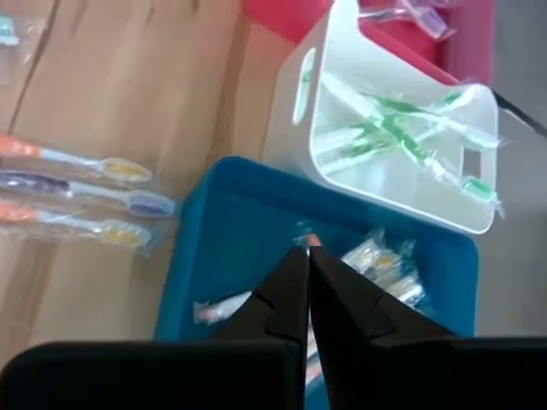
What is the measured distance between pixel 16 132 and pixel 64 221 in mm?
59

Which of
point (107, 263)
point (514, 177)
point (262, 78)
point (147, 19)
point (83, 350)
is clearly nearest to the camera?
point (83, 350)

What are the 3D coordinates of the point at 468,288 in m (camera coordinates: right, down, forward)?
(0.168, 0.072, 0.316)

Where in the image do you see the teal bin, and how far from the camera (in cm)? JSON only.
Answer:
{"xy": [217, 232], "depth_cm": 27.4}

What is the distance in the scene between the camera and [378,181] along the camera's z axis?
1.168 feet

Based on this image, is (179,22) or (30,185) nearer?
(30,185)

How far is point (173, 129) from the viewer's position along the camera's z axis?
10.59 inches

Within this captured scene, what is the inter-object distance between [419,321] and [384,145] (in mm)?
262

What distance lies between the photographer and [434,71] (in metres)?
0.323

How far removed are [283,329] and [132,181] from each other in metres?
0.216

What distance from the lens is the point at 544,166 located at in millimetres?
2223

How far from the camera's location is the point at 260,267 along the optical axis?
0.288 meters

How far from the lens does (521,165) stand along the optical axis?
6.895 feet

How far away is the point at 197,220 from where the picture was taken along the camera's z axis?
204 mm

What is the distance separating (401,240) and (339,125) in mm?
120

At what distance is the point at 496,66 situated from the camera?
2.055 m

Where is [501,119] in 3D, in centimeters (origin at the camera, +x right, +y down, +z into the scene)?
(128.5, -48.4, 205.3)

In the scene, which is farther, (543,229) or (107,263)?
(543,229)
